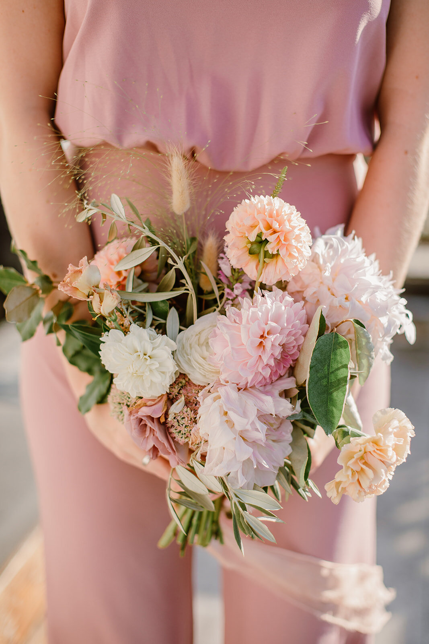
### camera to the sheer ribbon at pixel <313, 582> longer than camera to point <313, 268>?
Yes.

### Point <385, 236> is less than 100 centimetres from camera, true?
Yes.

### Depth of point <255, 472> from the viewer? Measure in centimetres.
57.9 centimetres.

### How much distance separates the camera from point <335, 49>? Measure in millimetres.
695 millimetres.

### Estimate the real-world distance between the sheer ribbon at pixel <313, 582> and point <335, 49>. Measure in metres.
0.596 metres.

